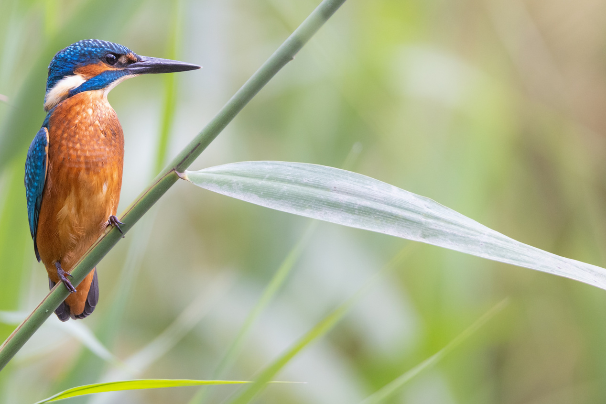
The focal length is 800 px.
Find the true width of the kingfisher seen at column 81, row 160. 48 millimetres.
